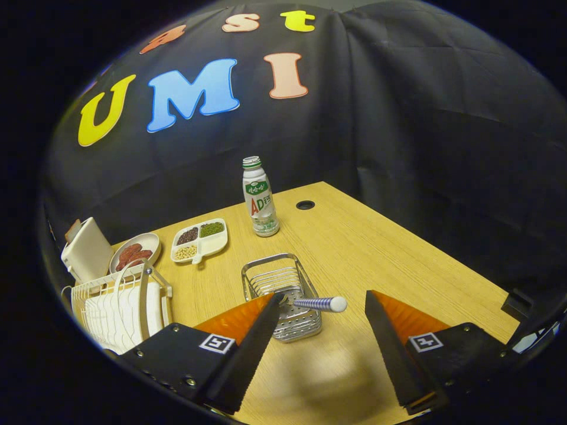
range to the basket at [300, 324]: 7 inches
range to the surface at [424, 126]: 19 inches
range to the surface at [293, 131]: 28 inches
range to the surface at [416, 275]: 9 inches
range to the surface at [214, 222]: 20 inches
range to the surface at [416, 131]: 20 inches
